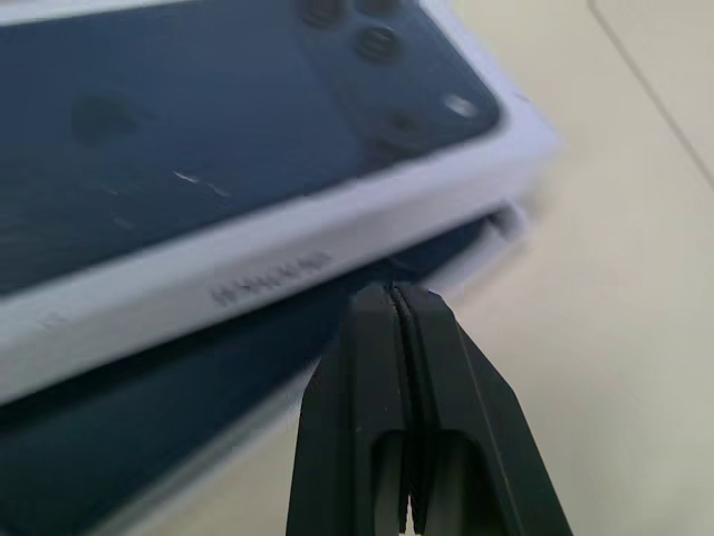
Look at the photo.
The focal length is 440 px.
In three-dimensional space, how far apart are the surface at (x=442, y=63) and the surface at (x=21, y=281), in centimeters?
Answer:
12 centimeters
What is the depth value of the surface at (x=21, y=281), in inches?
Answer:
3 inches
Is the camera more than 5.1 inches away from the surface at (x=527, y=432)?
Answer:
no
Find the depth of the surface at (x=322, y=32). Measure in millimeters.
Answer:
128 millimeters
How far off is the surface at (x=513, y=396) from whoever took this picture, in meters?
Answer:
0.07 meters
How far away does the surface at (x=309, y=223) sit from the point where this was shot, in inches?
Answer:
4 inches
